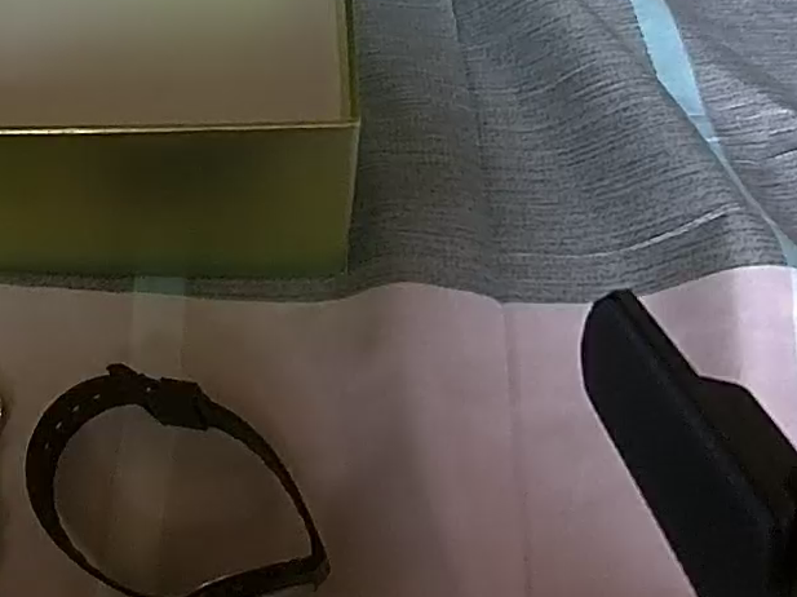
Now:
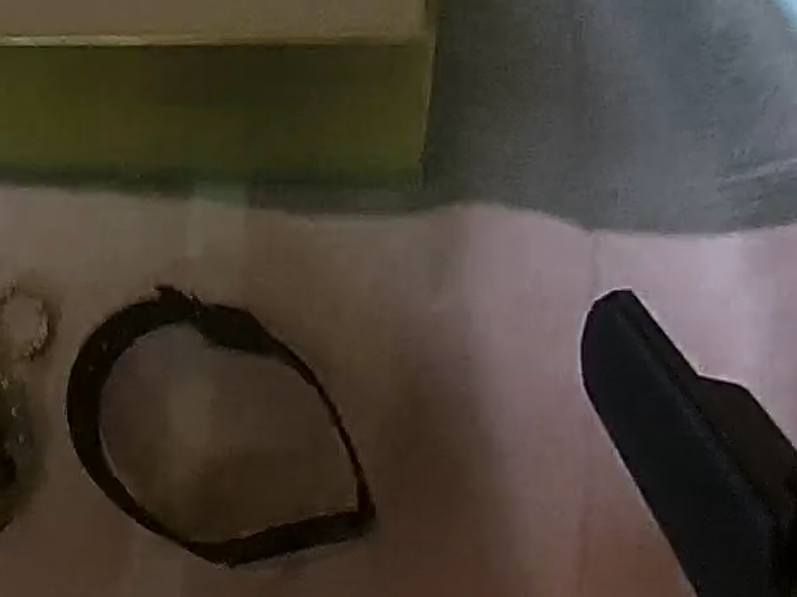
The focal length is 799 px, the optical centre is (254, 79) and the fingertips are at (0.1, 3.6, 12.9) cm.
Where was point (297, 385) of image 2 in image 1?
[243, 453]
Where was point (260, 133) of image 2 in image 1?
[196, 222]
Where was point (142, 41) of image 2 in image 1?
[87, 132]
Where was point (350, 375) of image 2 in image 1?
[293, 440]
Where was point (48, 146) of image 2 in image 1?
out of view
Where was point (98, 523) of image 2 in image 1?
[58, 596]
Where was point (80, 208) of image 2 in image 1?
[28, 299]
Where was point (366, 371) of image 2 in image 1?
[307, 437]
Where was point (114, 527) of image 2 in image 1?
out of view
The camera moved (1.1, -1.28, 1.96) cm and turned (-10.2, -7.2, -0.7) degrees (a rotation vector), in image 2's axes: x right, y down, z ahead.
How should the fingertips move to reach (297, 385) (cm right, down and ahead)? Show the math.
Same point in image 1: (243, 453)
Lens distortion: too large to triangulate
Estimated depth: about 18.9 cm
Right of the camera: about 1.1 cm
Down from the camera: about 7.6 cm
Offset = (right, down, depth) - fingertips = (1.1, 7.6, 18.9) - (0.1, 3.6, 12.9) = (1.0, 4.0, 6.0) cm
Would closing now pinch that exact spot? no
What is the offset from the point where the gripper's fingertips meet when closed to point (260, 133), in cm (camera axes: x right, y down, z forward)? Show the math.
Same point in image 1: (196, 222)
Lens distortion: small
With the camera's turn undone = (196, 222) rotated by (10.2, 7.2, 0.7) degrees = (296, 78)
Disparity in y = 78 - 133 = -55 px
Pixels from centre = 78 - 79 = -1 px
Depth = (focal length * move down - pixels from centre * move ahead) / disparity = (799 * (-1.28) - (-1) * 1.96) / (-55) = (-1022.72 - (-1.96)) / (-55) = -1020.76 / (-55) = 18.6 cm
Right of the camera = (x - centre x) * depth / focal length = (260 - 254) * 18.6 / 799 = 0.1 cm
Down from the camera = (y - centre y) * depth / focal length = (133 - 79) * 18.6 / 799 = 1.3 cm
Offset = (right, down, depth) - fingertips = (0.1, 1.3, 18.6) - (0.1, 3.6, 12.9) = (0.0, -2.3, 5.7) cm
Would closing now pinch that exact spot? no
